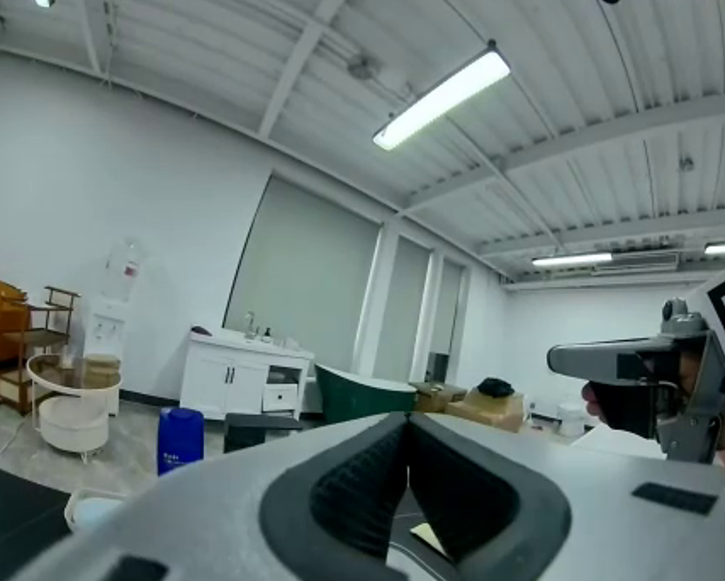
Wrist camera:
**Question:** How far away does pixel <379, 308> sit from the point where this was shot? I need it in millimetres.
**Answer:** That's 3367 mm.

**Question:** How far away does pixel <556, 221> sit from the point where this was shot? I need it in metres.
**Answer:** It's roughly 2.772 m from the lens.

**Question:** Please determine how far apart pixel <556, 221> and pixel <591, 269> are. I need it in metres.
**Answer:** About 1.574 m apart.

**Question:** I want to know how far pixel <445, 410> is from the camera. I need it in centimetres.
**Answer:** Somewhere near 276.8 cm.

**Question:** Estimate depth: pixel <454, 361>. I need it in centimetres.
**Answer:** It's about 423.4 cm away.

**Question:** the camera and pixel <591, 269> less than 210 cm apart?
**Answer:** No

